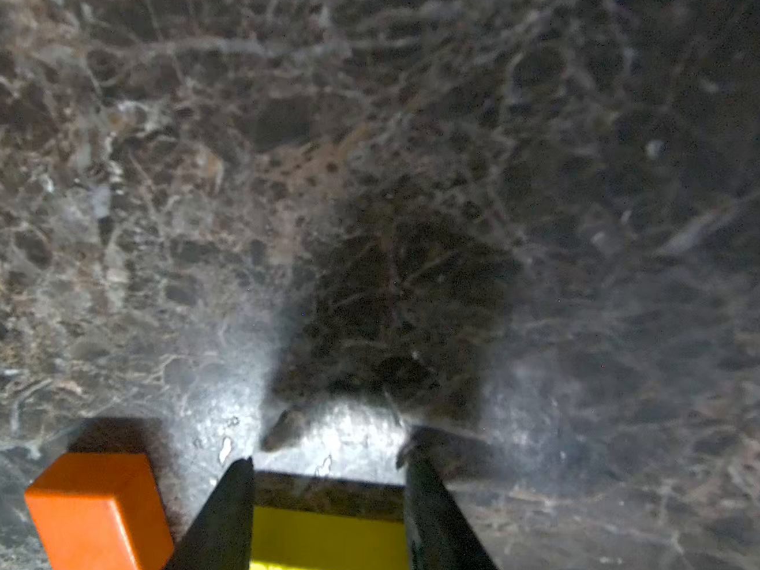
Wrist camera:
Relative to the jaws and in their own frame, the short yellow block at (329, 549) is 0.1 centimetres right, 1.5 centimetres down and 0.7 centimetres back.
